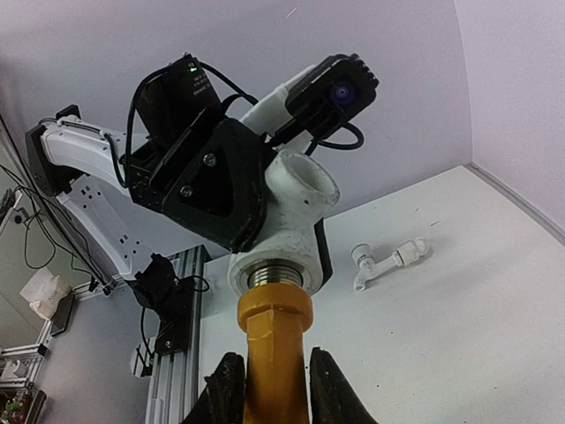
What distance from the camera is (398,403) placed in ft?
1.071

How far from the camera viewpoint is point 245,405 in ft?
0.256

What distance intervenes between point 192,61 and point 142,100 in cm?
5.4

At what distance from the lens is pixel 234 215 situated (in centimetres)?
11.7

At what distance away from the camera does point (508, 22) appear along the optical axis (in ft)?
1.214

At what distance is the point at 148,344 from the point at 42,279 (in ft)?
1.722

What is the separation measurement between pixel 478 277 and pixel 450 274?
0.170ft

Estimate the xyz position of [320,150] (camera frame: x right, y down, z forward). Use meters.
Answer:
(0.094, -0.133, 0.642)

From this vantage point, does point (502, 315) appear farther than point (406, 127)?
No

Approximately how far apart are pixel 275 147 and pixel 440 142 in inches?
24.81

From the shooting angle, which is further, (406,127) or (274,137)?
(406,127)

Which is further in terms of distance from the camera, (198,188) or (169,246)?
(169,246)

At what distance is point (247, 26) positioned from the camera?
496mm

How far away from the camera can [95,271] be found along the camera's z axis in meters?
0.711

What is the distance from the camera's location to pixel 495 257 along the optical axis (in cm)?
44.0

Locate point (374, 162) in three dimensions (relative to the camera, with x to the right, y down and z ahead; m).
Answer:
(0.227, -0.116, 0.670)

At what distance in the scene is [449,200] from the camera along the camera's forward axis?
59.9 centimetres
